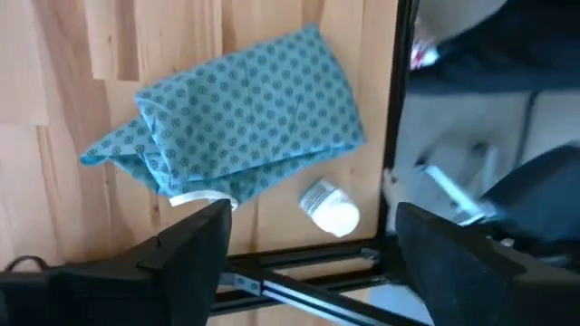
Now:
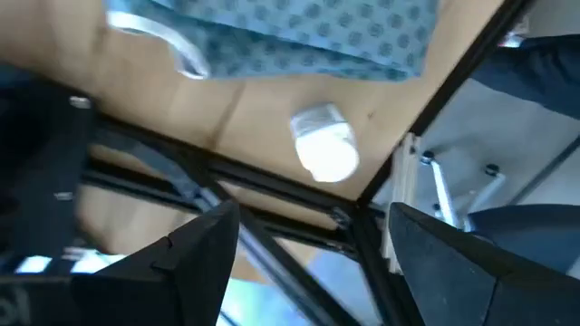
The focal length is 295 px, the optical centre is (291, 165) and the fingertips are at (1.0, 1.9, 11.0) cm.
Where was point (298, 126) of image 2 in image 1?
[307, 205]
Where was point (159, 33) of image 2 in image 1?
[201, 196]
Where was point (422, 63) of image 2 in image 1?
[363, 133]
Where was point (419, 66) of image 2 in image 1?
[362, 136]
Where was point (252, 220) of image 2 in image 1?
[314, 289]
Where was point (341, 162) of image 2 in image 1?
[347, 217]
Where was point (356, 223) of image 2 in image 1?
[384, 253]
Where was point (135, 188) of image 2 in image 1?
[217, 307]
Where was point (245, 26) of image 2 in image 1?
[248, 166]
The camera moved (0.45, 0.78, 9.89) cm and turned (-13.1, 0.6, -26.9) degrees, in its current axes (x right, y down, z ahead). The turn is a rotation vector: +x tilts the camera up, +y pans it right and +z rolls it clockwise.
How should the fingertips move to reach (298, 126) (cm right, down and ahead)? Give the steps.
In image 1: (307, 205)
Lens distortion: small
Corrected for the turn = (307, 205) rotated by (13.1, -0.6, 26.9) degrees = (300, 142)
Disparity in y = 142 - 126 = 16 px
Pixels from centre = 142 - 165 = -23 px
Depth = (focal length * move down - pixels from centre * move ahead) / disparity = (295 * 0.78 - (-23) * 9.89) / 16 = (230.1 - (-227.47)) / 16 = 457.57 / 16 = 28.6 cm
Right of the camera = (x - centre x) * depth / focal length = (298 - 291) * 28.6 / 295 = 0.7 cm
Down from the camera = (y - centre y) * depth / focal length = (126 - 165) * 28.6 / 295 = -3.8 cm
Offset = (right, down, depth) - fingertips = (0.7, -3.8, 28.6) - (1.0, 1.9, 11.0) = (-0.3, -5.7, 17.6) cm
Between the fingers? no
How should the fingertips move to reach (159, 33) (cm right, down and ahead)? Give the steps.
In image 1: (201, 196)
Lens distortion: small
Corrected for the turn = (201, 196) rotated by (13.1, -0.6, 26.9) degrees = (207, 85)
Disparity in y = 85 - 33 = 52 px
Pixels from centre = 85 - 165 = -80 px
Depth = (focal length * move down - pixels from centre * move ahead) / disparity = (295 * 0.78 - (-80) * 9.89) / 52 = (230.1 - (-791.2)) / 52 = 1021.3 / 52 = 19.6 cm
Right of the camera: about -8.9 cm
Down from the camera: about -8.9 cm
Offset = (right, down, depth) - fingertips = (-8.9, -8.9, 19.6) - (1.0, 1.9, 11.0) = (-9.9, -10.8, 8.6) cm
Between the fingers? no
